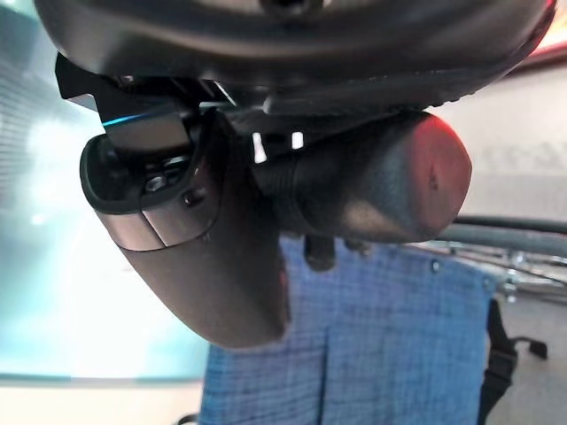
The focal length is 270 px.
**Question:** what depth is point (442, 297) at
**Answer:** It's roughly 41.4cm from the lens.

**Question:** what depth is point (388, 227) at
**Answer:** It's roughly 7.6cm from the lens.

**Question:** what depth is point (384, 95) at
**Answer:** It's roughly 6.4cm from the lens.

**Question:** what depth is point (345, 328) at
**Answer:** It's roughly 30.1cm from the lens.

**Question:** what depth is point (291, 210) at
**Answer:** It's roughly 9.2cm from the lens.

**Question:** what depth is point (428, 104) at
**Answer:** It's roughly 7.0cm from the lens.

